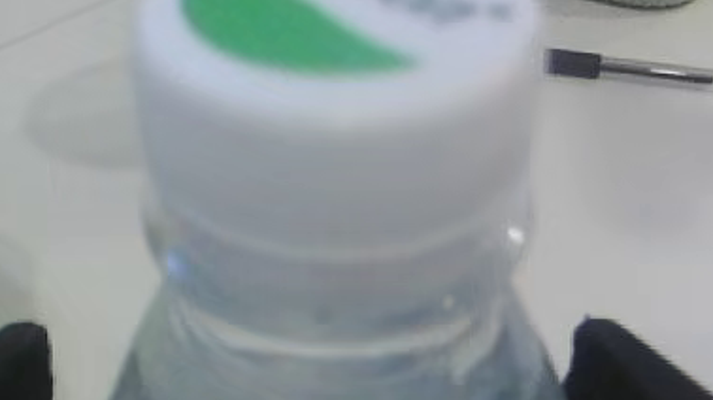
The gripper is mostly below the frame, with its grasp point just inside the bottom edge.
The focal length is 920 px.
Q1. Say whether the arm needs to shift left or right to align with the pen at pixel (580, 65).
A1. Should be right.

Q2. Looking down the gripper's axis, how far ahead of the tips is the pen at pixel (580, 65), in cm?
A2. The pen at pixel (580, 65) is 28.7 centimetres ahead.

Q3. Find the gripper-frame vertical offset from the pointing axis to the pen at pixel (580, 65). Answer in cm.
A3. It's 4.1 centimetres down.

